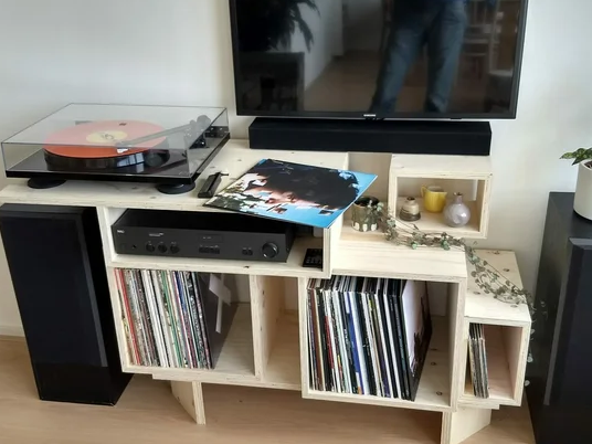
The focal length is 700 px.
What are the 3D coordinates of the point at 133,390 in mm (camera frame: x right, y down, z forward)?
(-473, 489, 2028)

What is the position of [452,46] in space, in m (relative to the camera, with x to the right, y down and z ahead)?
(0.36, -0.41, 1.62)

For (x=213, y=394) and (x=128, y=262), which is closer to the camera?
(x=128, y=262)

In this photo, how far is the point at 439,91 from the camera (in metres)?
1.67

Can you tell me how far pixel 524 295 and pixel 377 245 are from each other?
37 cm

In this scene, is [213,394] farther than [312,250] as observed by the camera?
Yes

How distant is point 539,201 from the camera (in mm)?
1816

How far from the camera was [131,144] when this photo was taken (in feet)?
5.33

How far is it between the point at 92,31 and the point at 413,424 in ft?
4.42

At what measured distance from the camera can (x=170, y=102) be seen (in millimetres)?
1883

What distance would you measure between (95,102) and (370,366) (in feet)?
3.37

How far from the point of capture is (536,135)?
174 cm

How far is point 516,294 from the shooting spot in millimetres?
1670

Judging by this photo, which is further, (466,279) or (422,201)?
(422,201)

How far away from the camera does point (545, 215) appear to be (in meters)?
1.83

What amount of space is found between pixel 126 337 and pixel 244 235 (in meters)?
0.49

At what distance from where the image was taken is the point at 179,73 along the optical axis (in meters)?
1.85

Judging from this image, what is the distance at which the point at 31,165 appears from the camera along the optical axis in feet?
5.37

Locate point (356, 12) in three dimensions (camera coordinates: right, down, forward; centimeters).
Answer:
(14, -49, 162)

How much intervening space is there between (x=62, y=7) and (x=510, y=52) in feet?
3.74

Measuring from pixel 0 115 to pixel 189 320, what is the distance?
827 mm
